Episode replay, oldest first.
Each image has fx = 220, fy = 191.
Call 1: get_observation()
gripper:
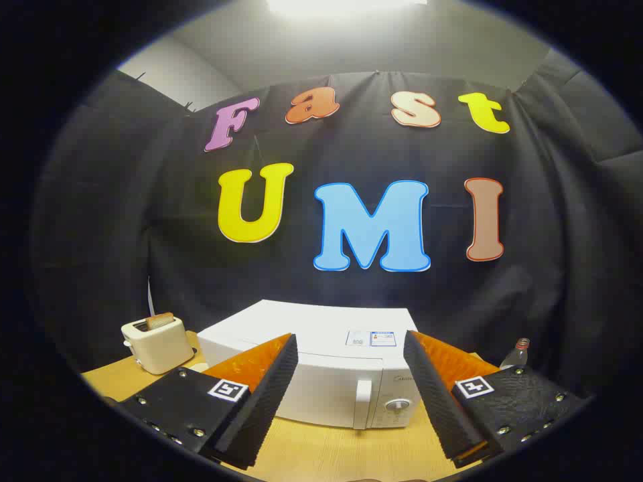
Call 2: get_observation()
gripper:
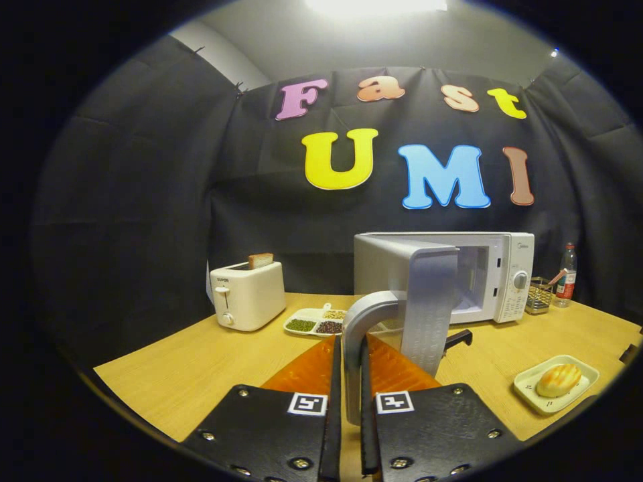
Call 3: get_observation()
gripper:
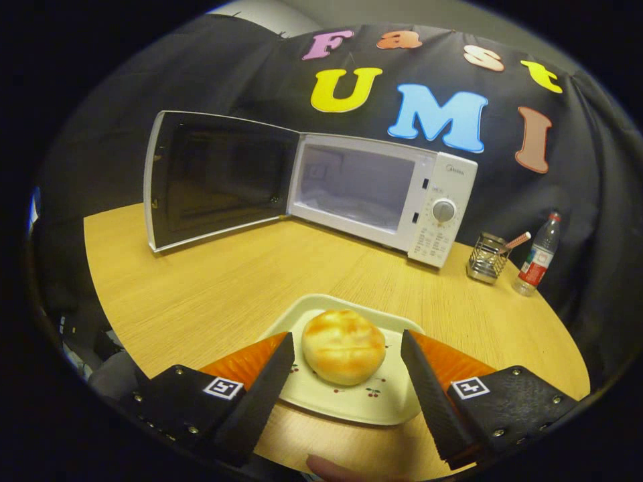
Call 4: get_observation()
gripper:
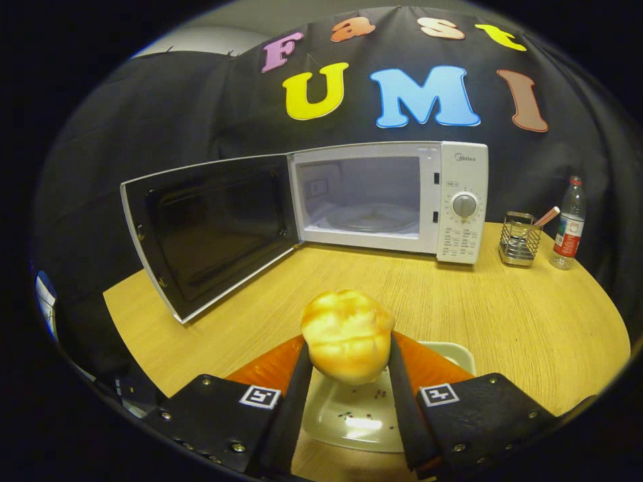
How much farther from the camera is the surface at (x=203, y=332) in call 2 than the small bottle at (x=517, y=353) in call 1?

7.0 in.

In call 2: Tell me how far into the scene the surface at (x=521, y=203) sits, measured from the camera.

23.5 in.

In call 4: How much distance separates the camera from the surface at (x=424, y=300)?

11.2 in.

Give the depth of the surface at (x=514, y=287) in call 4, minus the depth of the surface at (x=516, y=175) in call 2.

-13.6 in.

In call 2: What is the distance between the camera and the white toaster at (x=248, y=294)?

18.5 in.

